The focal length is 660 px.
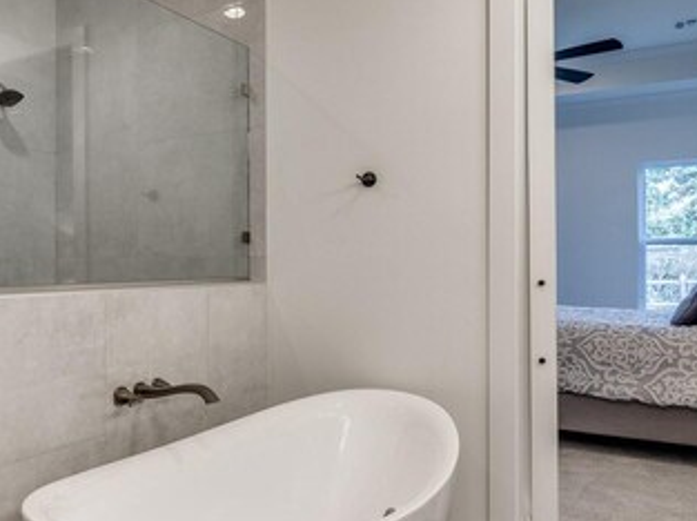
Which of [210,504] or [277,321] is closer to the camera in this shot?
[210,504]

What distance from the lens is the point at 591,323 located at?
3980 mm

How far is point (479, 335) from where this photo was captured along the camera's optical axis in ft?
7.91

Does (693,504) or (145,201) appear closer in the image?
(145,201)

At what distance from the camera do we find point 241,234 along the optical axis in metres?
2.80

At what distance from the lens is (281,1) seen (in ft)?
9.11

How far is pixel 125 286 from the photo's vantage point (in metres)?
2.08

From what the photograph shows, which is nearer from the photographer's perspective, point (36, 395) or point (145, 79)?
point (36, 395)

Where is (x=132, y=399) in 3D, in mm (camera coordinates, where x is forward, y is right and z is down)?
(1933, -663, 422)

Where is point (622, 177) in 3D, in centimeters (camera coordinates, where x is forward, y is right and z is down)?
(648, 248, -78)

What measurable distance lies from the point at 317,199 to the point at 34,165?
110cm

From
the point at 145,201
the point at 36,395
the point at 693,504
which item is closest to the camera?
the point at 36,395

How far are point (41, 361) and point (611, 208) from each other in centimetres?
586

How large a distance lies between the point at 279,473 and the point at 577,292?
16.9 feet

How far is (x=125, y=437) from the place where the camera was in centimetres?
194

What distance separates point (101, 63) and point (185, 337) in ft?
3.54

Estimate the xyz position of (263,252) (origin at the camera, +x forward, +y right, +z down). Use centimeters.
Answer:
(280, -38, -3)

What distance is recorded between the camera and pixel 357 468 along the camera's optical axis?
2235 mm

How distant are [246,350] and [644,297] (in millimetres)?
4850

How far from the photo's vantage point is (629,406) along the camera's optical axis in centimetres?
379

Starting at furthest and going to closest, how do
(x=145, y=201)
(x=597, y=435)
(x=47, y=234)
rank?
(x=597, y=435) → (x=145, y=201) → (x=47, y=234)

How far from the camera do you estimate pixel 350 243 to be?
8.64 ft

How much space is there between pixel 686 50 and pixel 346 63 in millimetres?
3964
